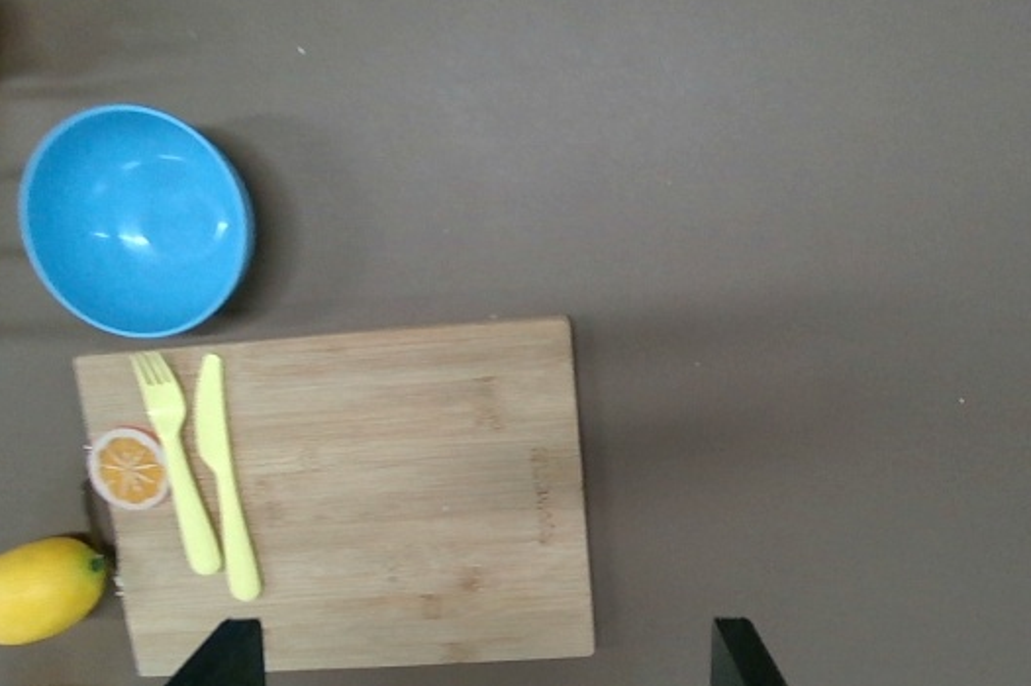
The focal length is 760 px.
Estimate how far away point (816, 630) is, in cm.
52.7
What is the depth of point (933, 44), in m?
0.454
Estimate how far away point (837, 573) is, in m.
0.519
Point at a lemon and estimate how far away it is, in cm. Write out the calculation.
Location: (36, 588)
Opposite edges: (20, 548), (54, 634)
Span in pixels = √((54 - 20)² + (634 - 548)²) = 92 px
Physical span ≈ 6.2 cm
Depth = focal length × physical span / span in pixels = 760 × 6.2 / 92 = 51.2 cm
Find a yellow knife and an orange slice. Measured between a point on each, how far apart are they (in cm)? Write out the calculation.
Yellow knife: pixel (210, 392), depth ≈ 49.8 cm
Orange slice: pixel (124, 461), depth ≈ 50.9 cm
Offset across the image ≈ 7.9 cm
Depth offset = 50.9 - 49.8 = 1.1 cm
Straight-line distance = √(offset across the image² + depth offset²) = √(7.9² + 1.1²) = 8.0 cm
